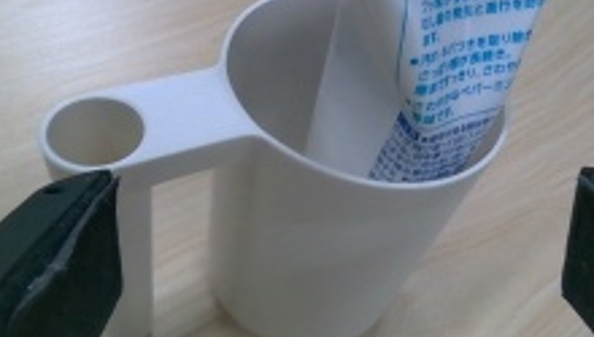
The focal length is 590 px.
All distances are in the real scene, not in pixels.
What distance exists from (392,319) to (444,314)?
0.069 ft

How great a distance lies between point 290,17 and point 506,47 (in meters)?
0.07

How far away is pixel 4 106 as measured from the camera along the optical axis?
249 mm

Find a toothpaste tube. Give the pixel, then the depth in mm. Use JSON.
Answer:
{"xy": [449, 44], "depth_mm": 121}

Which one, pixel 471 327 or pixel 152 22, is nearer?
pixel 471 327

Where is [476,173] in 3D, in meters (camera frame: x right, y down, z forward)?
(0.042, 0.001, 0.138)

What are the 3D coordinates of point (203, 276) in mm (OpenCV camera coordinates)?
(-34, 40, 215)

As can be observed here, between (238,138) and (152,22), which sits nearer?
(238,138)

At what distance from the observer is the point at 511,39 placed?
0.13 metres

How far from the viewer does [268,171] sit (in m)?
0.13

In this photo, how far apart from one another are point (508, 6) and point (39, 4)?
25.3 centimetres

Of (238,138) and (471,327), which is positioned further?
(471,327)

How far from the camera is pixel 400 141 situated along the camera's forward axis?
0.13 meters

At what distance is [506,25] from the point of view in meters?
0.12

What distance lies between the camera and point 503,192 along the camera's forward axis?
26.9cm

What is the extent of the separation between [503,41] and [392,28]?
2.7 centimetres

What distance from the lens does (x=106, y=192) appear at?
3.55 inches

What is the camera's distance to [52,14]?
0.29m
